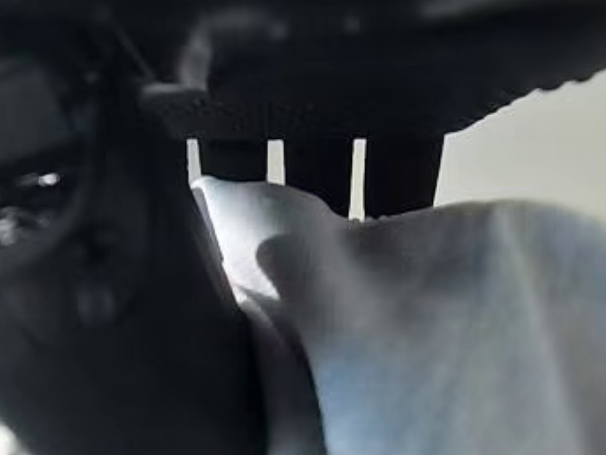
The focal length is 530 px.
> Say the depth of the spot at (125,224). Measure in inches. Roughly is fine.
Approx. 2 inches
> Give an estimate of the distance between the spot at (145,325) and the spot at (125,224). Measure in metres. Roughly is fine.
Approx. 0.01 metres
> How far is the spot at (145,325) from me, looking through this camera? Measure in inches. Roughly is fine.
Approx. 2 inches
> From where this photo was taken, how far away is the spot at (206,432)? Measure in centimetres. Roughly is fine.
Approx. 6 centimetres
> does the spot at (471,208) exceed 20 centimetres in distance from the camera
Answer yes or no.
No
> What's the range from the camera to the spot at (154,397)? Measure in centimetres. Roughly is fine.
Approx. 6 centimetres
